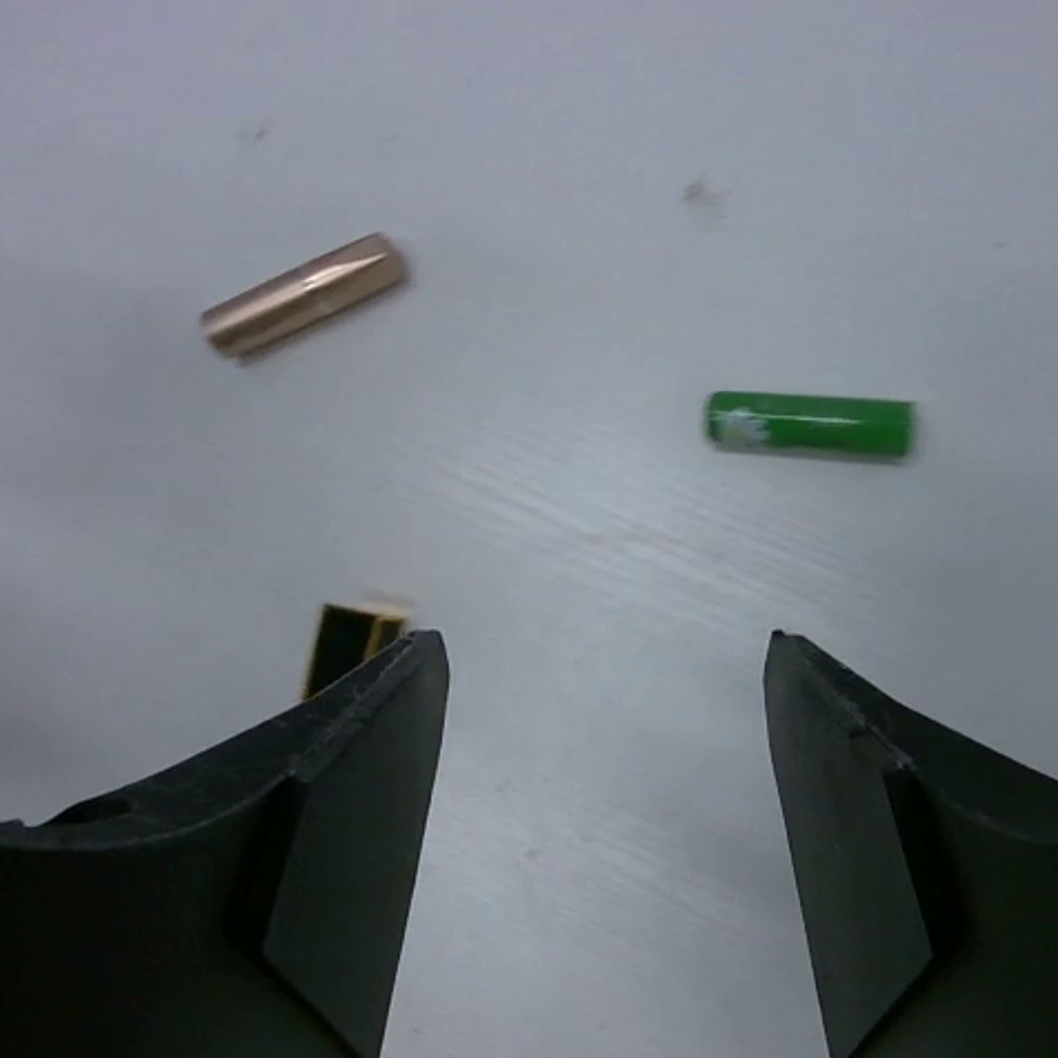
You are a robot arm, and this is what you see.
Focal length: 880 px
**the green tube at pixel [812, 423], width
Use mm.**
approx. 19 mm

